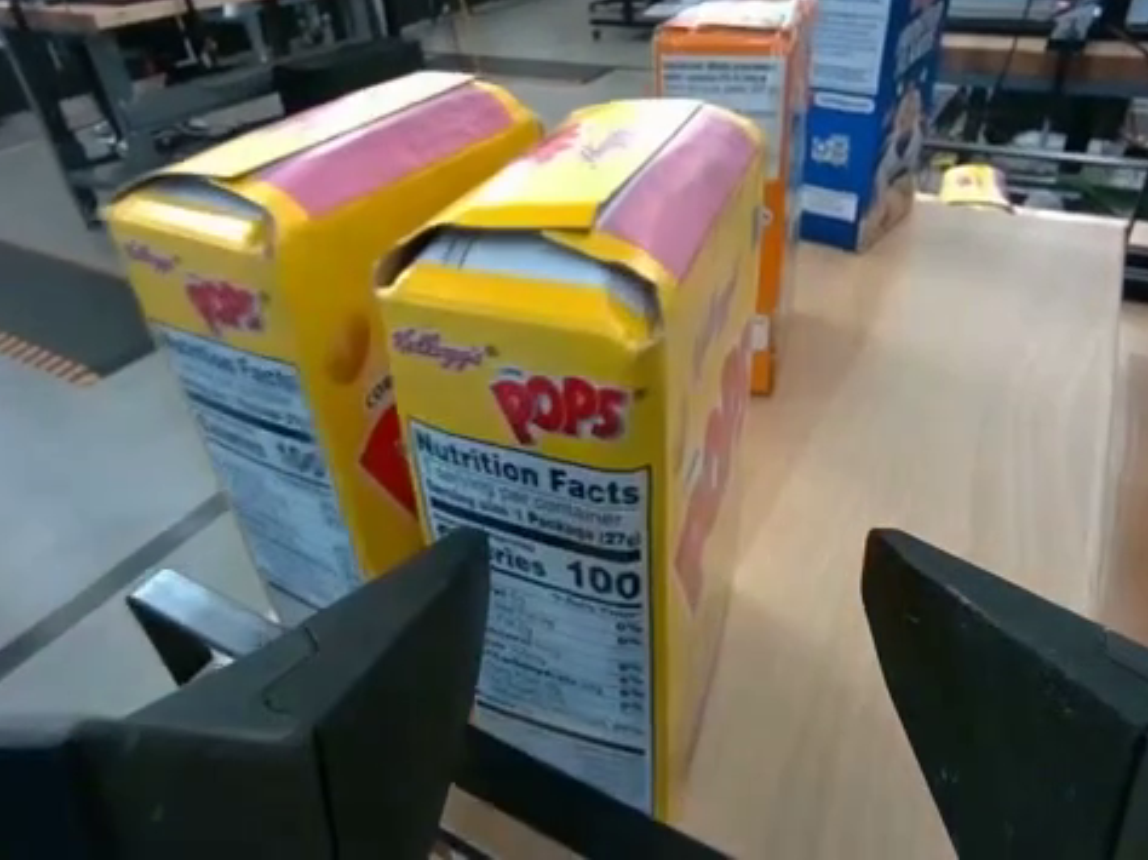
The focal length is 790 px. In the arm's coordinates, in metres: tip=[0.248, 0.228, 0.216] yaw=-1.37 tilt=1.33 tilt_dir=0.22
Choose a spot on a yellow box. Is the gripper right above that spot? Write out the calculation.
Yellow box: at (570, 291)
Going straight down, the gripper lands at: (687, 567)
Error right in the image ≈ -0.012 m
Error up in the image ≈ 0.001 m
Image right, in the arm's axes = (cos(yaw), sin(yaw)) = (cos(-1.37), sin(-1.37)) = (0.199, -0.980)
Image up, in the arm's axes = (-sin(yaw), cos(yaw)) = (0.980, 0.199)
Move = error right · image right + error up · image up = -0.012 · (0.199, -0.980) + 0.001 · (0.980, 0.199) = (-0.001, 0.012) m
New position = tip + move = (0.248, 0.228) + (-0.001, 0.012) = (0.247, 0.240) m
Length of the move = √((-0.001)² + 0.012²) = 0.012 m
Lined up (within 0.02 m)? 0.012 < 0.02, so yes
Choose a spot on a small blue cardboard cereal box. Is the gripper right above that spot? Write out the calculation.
Small blue cardboard cereal box: at (861, 95)
Going straight down, the gripper lands at: (687, 567)
Error right in the image ≈ 0.096 m
Error up in the image ≈ 0.282 m
Image right, in the arm's axes = (cos(yaw), sin(yaw)) = (cos(-1.37), sin(-1.37)) = (0.199, -0.980)
Image up, in the arm's axes = (-sin(yaw), cos(yaw)) = (0.980, 0.199)
Move = error right · image right + error up · image up = 0.096 · (0.199, -0.980) + 0.282 · (0.980, 0.199) = (0.295, -0.038) m
New position = tip + move = (0.248, 0.228) + (0.295, -0.038) = (0.543, 0.190) m
Length of the move = √(0.295² + (-0.038)²) = 0.297 m
Lined up (within 0.02 m)? 0.297 ≥ 0.02, so no
